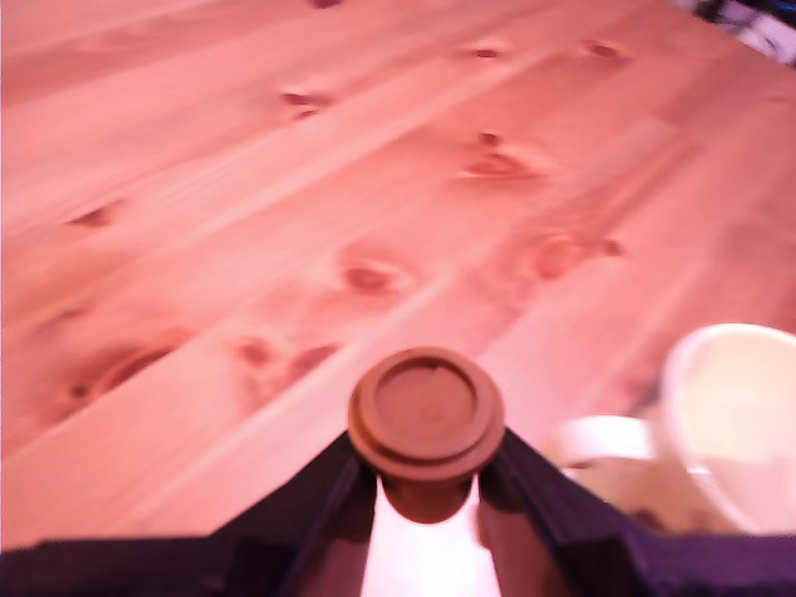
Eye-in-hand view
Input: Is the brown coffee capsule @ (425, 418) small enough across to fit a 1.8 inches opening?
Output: Yes
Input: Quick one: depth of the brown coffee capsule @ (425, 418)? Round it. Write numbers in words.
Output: Four inches
